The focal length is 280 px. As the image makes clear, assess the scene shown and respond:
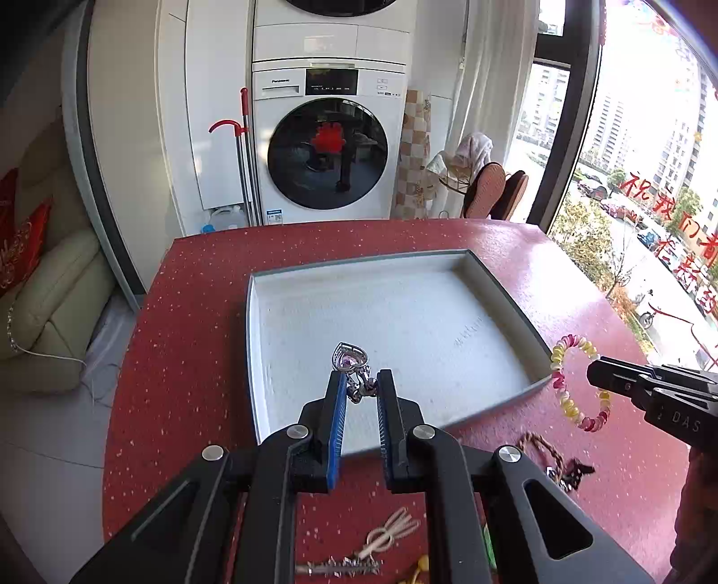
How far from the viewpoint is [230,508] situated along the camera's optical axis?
5.1 cm

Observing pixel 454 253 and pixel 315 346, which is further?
pixel 454 253

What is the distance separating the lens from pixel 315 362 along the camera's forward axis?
26.1cm

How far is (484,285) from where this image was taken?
34.2 cm

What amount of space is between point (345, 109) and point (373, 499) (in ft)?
3.738

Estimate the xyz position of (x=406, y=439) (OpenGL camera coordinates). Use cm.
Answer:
(1.3, -3.8, -7.4)

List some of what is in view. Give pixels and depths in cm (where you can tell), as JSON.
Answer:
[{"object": "grey tray", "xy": [490, 282], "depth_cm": 33.0}, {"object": "silver heart pendant", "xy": [349, 357], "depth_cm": 15.1}, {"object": "spiked silver hair clip", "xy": [341, 567]}, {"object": "white loop clip", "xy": [391, 533], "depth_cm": 15.7}, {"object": "washing machine", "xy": [328, 148], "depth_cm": 97.1}]

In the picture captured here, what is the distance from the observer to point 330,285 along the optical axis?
0.331 metres

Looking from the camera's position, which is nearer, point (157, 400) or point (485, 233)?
point (157, 400)

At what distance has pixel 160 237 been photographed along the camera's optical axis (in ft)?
2.439

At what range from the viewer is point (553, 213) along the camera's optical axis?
0.884 m

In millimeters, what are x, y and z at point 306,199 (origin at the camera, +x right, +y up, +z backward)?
(-242, 466, -1115)

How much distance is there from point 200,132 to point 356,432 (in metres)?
1.143

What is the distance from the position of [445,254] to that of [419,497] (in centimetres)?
29.4

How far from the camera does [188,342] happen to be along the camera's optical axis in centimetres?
26.6

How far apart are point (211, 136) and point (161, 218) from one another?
15.41 inches

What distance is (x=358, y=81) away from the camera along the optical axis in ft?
2.580

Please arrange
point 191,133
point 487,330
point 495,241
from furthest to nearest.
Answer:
1. point 191,133
2. point 495,241
3. point 487,330
